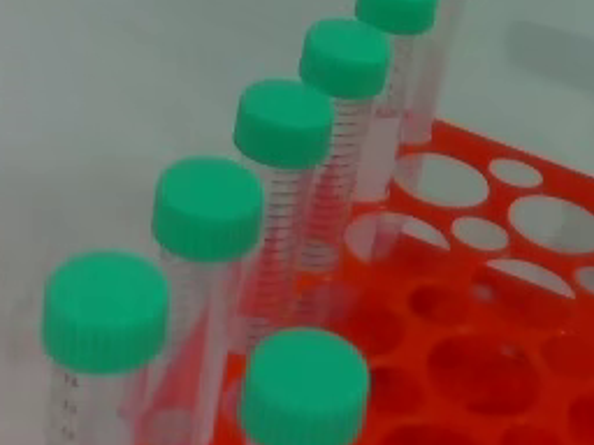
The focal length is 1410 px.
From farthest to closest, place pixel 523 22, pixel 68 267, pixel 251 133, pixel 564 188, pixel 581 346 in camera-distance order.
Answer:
pixel 523 22
pixel 564 188
pixel 581 346
pixel 251 133
pixel 68 267

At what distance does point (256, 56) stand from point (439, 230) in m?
0.188

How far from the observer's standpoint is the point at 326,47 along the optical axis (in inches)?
12.94

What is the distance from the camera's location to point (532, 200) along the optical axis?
452mm

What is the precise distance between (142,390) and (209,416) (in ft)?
0.180

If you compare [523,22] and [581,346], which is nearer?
[581,346]

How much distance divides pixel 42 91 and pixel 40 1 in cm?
6.4

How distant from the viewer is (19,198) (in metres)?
0.461

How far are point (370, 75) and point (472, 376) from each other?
8.0 cm

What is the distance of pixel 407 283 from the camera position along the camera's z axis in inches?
14.63

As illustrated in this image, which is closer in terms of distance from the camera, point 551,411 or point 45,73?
point 551,411

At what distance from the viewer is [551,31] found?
616 millimetres

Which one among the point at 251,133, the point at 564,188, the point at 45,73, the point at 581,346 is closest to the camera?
the point at 251,133

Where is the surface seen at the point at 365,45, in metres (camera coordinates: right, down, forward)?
(0.016, -0.042, 0.332)

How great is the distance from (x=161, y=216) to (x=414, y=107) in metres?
0.149

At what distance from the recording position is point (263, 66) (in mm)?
550

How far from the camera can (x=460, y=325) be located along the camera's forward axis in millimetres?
360

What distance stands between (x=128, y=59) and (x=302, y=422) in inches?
12.71

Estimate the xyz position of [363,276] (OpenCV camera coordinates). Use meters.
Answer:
(0.017, 0.014, 0.372)

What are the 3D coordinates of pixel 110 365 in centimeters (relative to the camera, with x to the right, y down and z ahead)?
(-3.1, 2.4, 24.6)

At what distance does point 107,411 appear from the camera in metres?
0.256

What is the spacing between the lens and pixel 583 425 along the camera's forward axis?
0.341 m

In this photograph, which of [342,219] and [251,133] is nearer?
[251,133]
